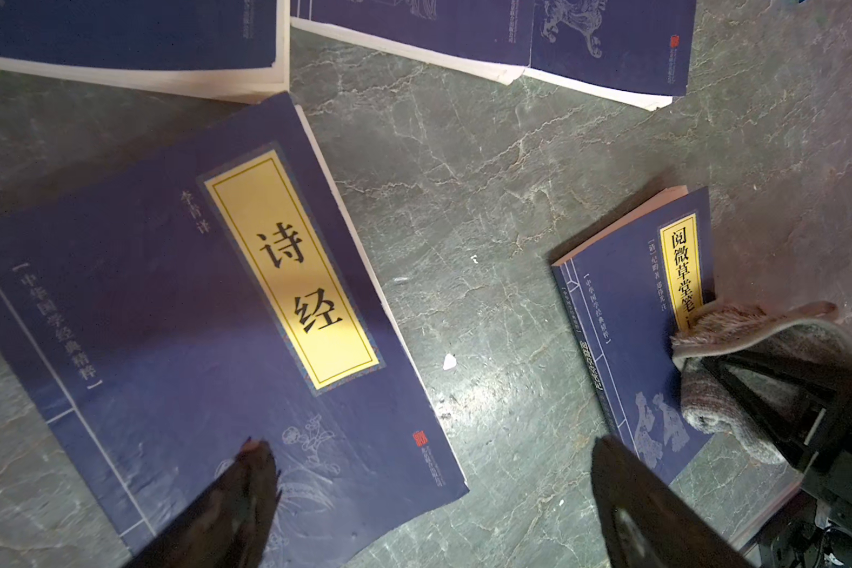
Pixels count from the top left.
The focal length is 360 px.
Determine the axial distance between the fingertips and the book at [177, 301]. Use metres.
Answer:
0.055 metres.
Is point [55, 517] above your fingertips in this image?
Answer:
No.
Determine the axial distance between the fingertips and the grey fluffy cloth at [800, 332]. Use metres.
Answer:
0.133 metres.
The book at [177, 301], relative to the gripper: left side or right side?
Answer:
Left.
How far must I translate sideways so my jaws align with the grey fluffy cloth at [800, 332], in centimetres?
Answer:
Right: 24.7 centimetres.
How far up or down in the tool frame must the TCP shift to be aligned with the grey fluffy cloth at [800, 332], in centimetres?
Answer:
Down: 6.9 centimetres.
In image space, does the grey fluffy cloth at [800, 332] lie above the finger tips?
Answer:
Yes.
